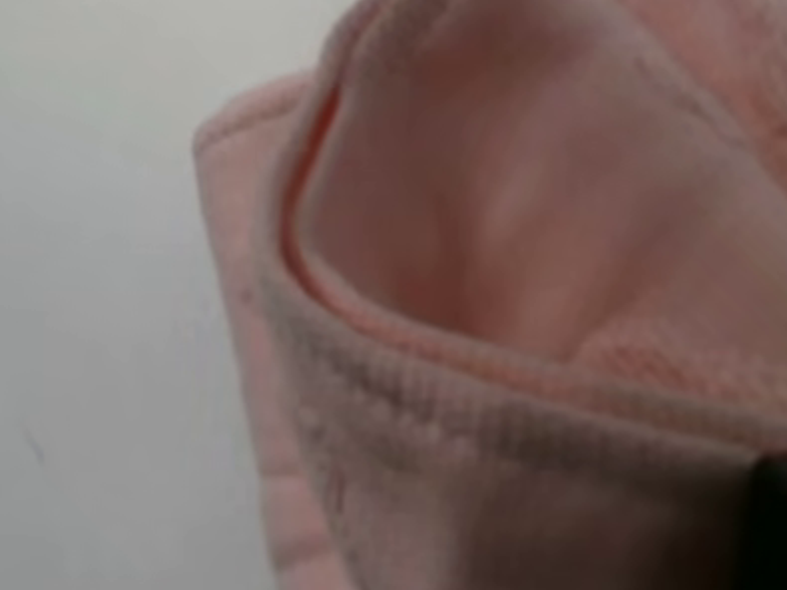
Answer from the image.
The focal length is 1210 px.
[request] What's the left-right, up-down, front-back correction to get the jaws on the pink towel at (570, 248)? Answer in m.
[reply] Right 0.034 meters / up 0.005 meters / forward 0.044 meters
